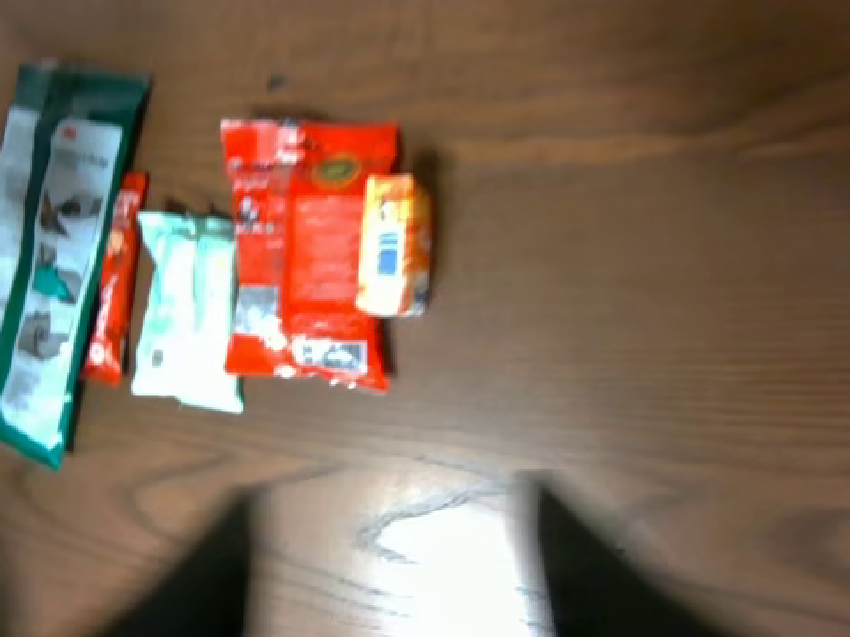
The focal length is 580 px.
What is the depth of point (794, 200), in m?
0.29
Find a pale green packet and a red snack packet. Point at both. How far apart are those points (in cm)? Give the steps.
Pale green packet: pixel (190, 241), depth ~ 37.5 cm
Red snack packet: pixel (303, 165), depth ~ 35.0 cm
Difference in the image plane ~ 8.9 cm
Depth difference = 37.5 - 35.0 = 2.5 cm
Straight-line distance = sqrt(difference in the image plane**2 + depth difference**2) = sqrt(8.9**2 + 2.5**2) = 9.2 cm
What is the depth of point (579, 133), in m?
0.32
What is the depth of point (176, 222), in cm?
39.0
